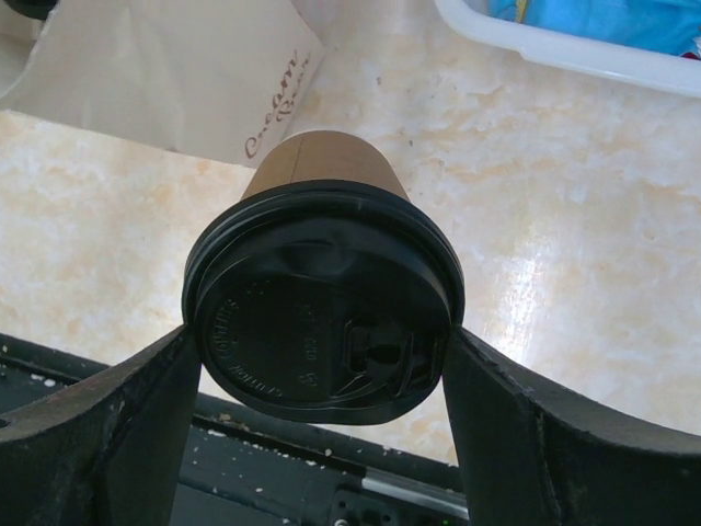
With the gripper opened to 200mm, will the black lid seen at [323, 284] fit between the fingers?
A. No
B. Yes
Answer: B
Which is at less depth: the paper bag or the black lid seen at [323, 284]?
A. the black lid
B. the paper bag
Answer: A
